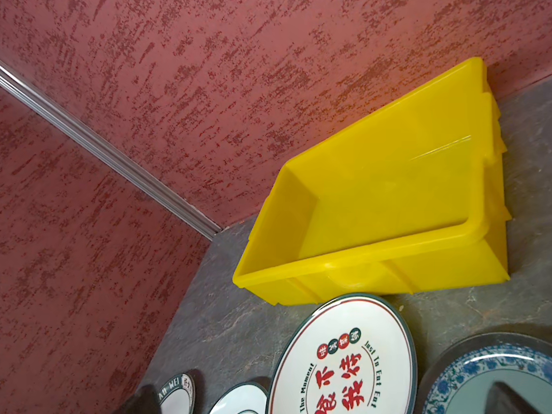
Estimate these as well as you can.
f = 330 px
Input: In this image, is the spot at (512,265) over 0.13 m away from the camera? Answer yes or no.
Output: Yes.
Input: distance camera the spot at (436,46)
Answer in a sentence.
Output: The z-distance from the camera to the spot at (436,46) is 0.445 m.
Input: Is the distance from the camera to the spot at (125,104) smaller than the distance from the camera to the spot at (163,26)? Answer yes or no.
Output: No.
Input: Depth check: which is nearer the camera, the spot at (213,306) or the spot at (408,315)? Answer in a sentence.
Output: Between the spot at (213,306) and the spot at (408,315), the one more in the foreground is the spot at (408,315).
Input: Straight-line distance, the spot at (163,26) to the spot at (436,46)? Answer in a sentence.
Output: The vector from the spot at (163,26) to the spot at (436,46) has a length of 0.440 m.
